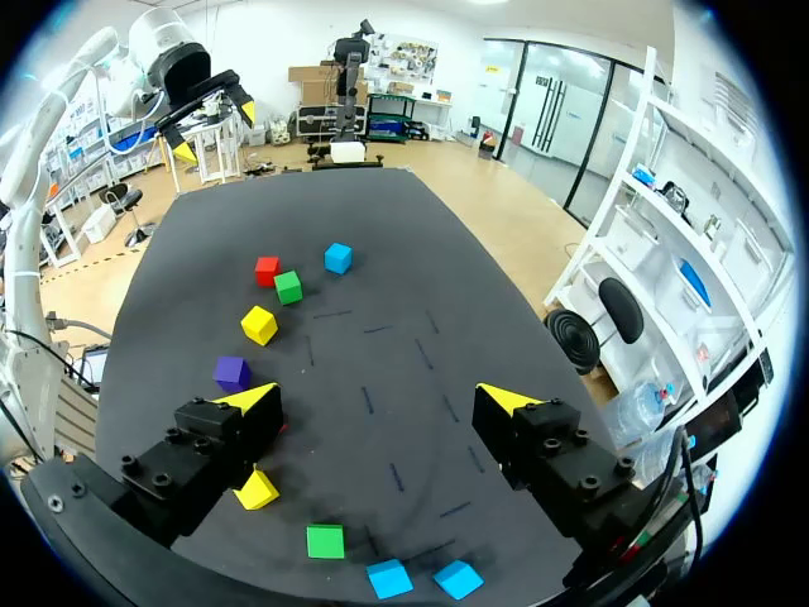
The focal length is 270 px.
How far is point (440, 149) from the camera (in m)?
3.49
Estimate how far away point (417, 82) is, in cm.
311.5
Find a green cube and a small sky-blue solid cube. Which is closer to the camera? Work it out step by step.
Green cube: at (287, 283), depth: about 33.0 cm
Small sky-blue solid cube: at (338, 253), depth: about 38.1 cm
Comparison: 33.0 < 38.1
Closer to the camera: green cube
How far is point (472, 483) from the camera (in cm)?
21.2
